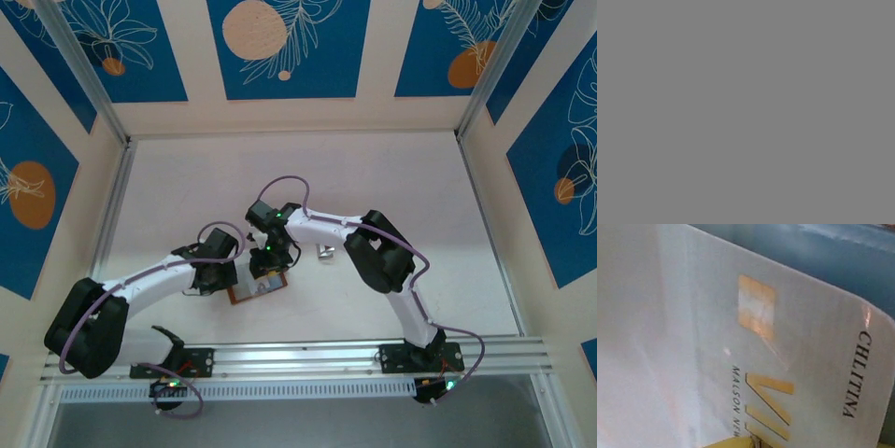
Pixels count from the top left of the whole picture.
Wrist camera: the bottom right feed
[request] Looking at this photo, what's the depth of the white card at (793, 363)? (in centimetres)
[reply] 7.7
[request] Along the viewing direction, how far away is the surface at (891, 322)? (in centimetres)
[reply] 6.1
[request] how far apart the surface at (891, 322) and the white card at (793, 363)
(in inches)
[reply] 0.9
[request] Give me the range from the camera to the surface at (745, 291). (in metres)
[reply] 0.080
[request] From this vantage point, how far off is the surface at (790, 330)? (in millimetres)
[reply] 75
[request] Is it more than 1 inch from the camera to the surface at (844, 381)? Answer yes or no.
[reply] Yes.
